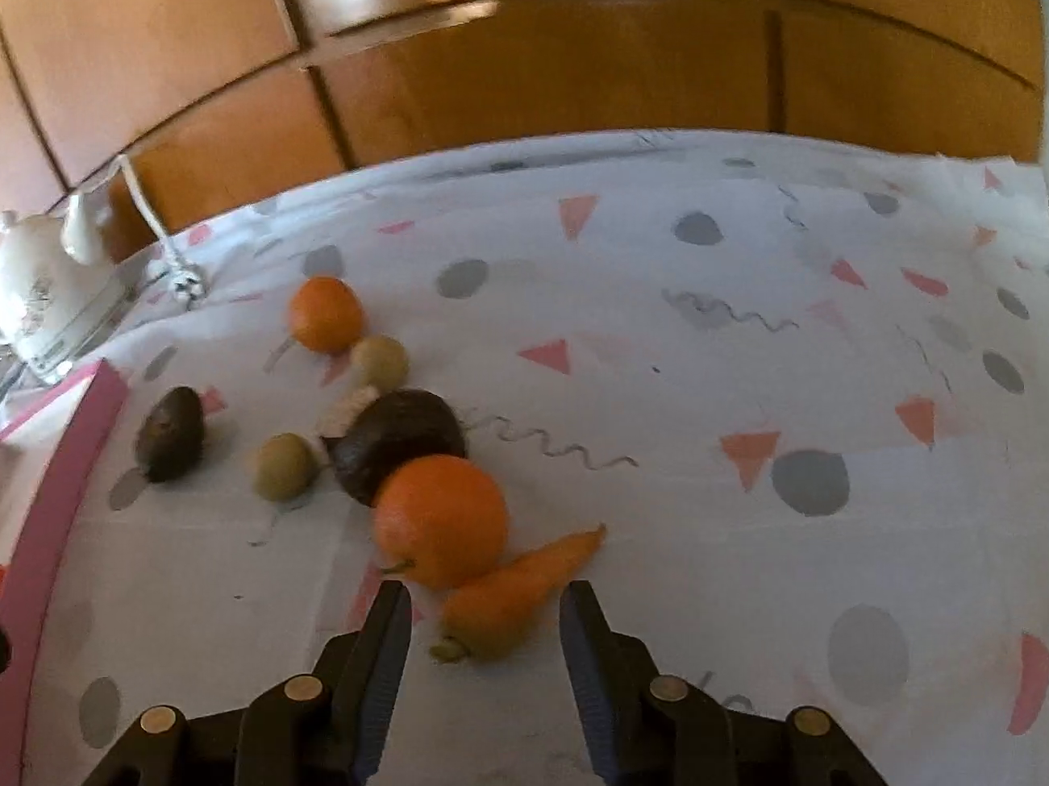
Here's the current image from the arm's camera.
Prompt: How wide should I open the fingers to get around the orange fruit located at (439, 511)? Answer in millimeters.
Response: 38 millimeters wide.

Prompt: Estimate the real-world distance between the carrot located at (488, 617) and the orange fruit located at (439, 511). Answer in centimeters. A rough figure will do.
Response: That's roughly 3 centimeters.

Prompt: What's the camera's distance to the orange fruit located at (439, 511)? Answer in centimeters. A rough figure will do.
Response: The orange fruit located at (439, 511) sits about 13 centimeters away.

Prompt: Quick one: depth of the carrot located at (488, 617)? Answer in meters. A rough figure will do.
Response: I'd say 0.12 meters.

